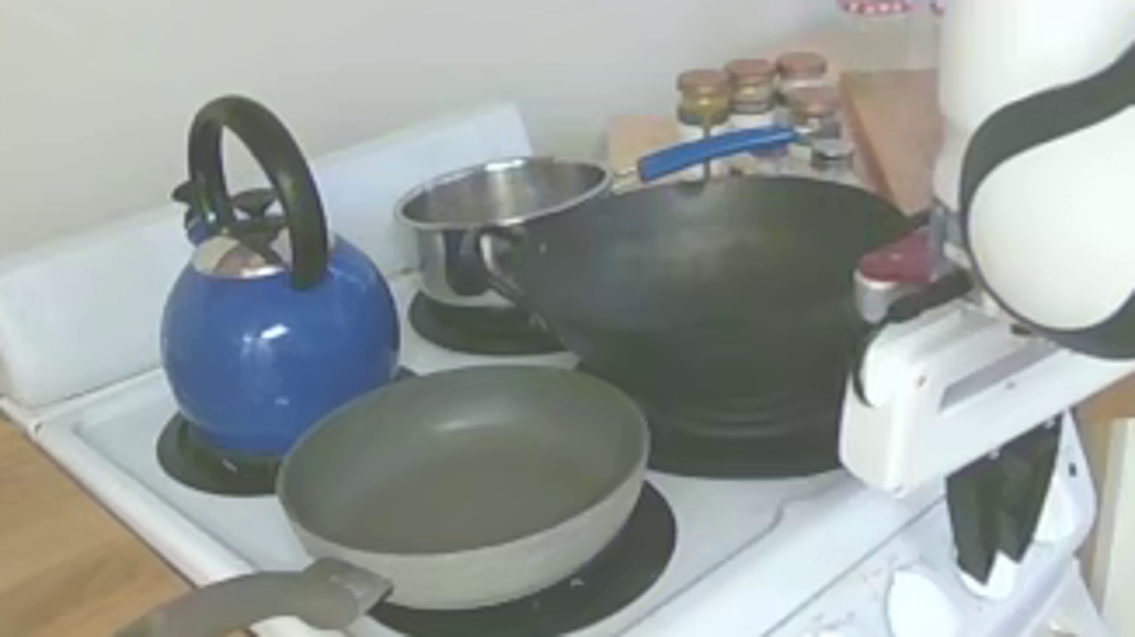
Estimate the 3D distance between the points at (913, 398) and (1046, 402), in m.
0.099
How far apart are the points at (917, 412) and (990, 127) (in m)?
0.167
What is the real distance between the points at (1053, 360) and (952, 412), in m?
0.067
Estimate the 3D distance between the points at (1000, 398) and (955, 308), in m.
0.055
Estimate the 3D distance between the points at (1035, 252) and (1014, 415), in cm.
20.8
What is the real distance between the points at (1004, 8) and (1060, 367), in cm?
19.8
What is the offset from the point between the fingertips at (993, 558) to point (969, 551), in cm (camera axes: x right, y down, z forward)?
-1.4, -0.4, -0.3
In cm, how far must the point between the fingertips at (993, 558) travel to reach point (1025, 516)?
3.5
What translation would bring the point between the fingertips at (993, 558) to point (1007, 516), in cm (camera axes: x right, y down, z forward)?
-0.3, -2.8, -2.9
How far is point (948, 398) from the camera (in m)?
0.625
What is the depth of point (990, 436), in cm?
64.9
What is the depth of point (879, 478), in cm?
62.4
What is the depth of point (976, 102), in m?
0.580
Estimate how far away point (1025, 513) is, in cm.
70.5
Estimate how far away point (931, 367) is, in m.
0.605
